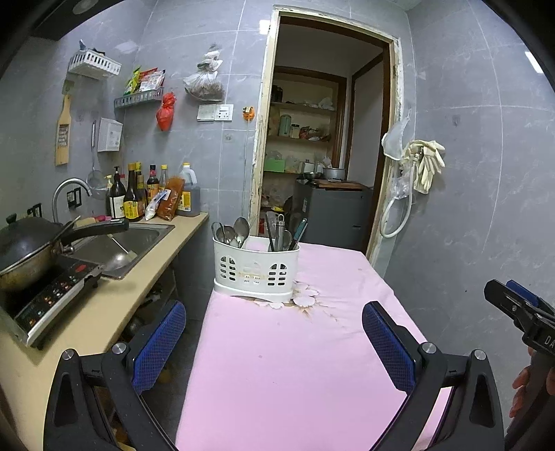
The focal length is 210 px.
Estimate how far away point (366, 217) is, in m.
1.475
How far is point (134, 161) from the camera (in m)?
0.889
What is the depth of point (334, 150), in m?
2.035
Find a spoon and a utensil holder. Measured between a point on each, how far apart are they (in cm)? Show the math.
Spoon: at (241, 226), depth ≈ 45.7 cm
Utensil holder: at (253, 271), depth ≈ 43.4 cm
Offset across the image ≈ 9.8 cm
Depth offset = 45.7 - 43.4 = 2.3 cm
Total distance = √(offset across the image² + depth offset²) = √(9.8² + 2.3²) = 10.1 cm
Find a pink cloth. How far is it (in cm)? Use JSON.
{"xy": [295, 378], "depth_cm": 28.5}
